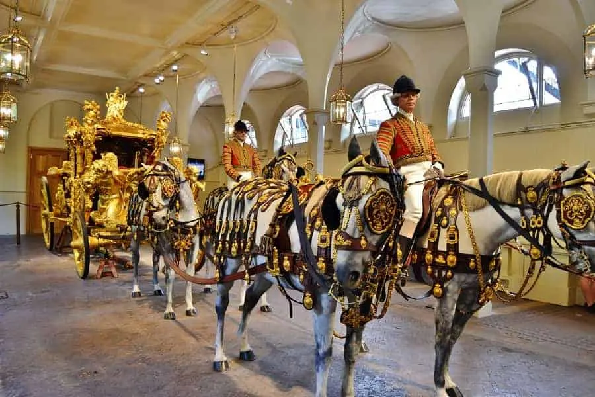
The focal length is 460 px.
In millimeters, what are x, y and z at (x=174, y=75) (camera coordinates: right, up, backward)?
(-4390, 4390, -16375)

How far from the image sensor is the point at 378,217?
246cm

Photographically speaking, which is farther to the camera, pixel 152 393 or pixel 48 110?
pixel 48 110

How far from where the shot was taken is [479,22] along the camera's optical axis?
6.61m

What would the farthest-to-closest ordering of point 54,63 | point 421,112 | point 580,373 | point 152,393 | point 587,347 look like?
1. point 54,63
2. point 421,112
3. point 587,347
4. point 580,373
5. point 152,393

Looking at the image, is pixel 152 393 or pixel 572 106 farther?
pixel 572 106

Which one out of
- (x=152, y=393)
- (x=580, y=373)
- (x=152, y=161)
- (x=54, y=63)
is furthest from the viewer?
(x=54, y=63)

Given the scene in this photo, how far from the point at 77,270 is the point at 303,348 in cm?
574

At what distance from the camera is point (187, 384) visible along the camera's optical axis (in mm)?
3795

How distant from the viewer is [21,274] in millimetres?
8805

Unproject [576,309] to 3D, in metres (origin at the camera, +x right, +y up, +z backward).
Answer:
(4.36, -1.74, -7.16)

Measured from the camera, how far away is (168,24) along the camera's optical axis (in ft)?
38.0

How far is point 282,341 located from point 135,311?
7.90ft

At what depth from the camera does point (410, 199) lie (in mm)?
3627

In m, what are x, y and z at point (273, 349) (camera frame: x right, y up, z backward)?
(-0.25, -1.57, -4.74)

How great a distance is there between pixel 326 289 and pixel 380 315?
565 mm

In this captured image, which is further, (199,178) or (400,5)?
(199,178)

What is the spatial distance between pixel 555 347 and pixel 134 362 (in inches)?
179

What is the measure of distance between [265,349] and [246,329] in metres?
0.47

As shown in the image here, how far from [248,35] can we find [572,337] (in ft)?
32.7

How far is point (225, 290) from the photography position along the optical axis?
4207 mm

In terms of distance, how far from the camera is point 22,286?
7.74 metres

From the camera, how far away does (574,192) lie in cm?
286
